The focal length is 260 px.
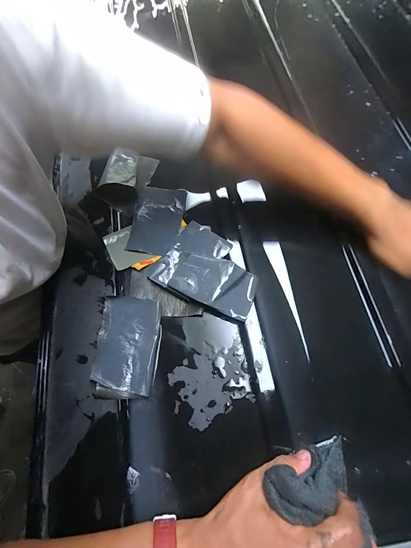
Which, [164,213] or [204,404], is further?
[164,213]

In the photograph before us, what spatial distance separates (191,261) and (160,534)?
289 mm

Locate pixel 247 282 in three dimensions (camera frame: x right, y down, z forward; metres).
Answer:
(0.056, 0.011, 0.352)

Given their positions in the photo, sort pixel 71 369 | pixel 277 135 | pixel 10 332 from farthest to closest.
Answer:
pixel 10 332
pixel 71 369
pixel 277 135

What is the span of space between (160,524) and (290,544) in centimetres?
12.1

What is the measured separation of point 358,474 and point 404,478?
0.146ft

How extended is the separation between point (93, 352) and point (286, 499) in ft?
0.84

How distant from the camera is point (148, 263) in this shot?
0.38 m

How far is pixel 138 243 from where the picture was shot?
0.39 m

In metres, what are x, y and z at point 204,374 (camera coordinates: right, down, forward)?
(-0.002, 0.126, 0.327)

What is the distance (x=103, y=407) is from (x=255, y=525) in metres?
0.19

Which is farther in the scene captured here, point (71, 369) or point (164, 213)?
point (164, 213)

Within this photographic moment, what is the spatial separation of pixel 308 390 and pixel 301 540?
0.14 metres

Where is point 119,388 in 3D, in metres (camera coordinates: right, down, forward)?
(-0.103, 0.137, 0.311)

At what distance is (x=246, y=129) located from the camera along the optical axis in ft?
0.97

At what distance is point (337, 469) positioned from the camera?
0.874ft

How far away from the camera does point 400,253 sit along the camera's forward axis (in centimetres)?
33.6

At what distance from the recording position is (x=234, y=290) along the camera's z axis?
34.4 centimetres

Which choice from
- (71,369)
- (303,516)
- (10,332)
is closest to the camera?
(303,516)

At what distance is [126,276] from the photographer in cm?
37.9

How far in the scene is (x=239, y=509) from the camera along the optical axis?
0.24 metres

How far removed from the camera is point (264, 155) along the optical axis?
31.0cm
